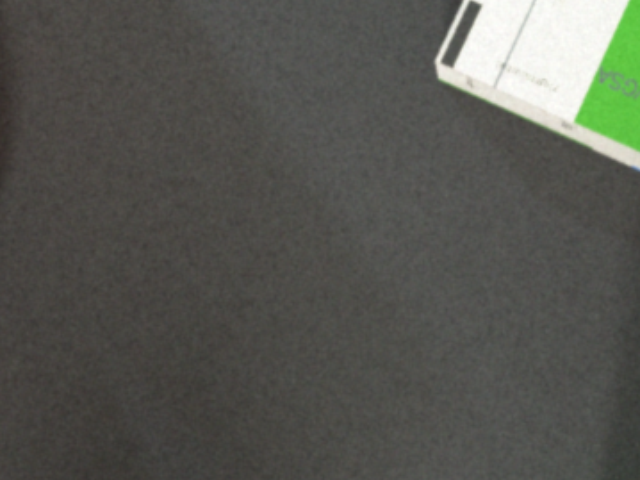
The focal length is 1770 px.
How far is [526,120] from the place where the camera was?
1.587 feet

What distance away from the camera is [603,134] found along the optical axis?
0.454m

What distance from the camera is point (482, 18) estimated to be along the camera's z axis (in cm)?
46.0

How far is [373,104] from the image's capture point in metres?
0.488

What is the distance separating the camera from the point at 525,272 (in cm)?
47.9

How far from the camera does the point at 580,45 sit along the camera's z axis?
45.7cm

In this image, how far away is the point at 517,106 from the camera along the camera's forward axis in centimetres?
47.0
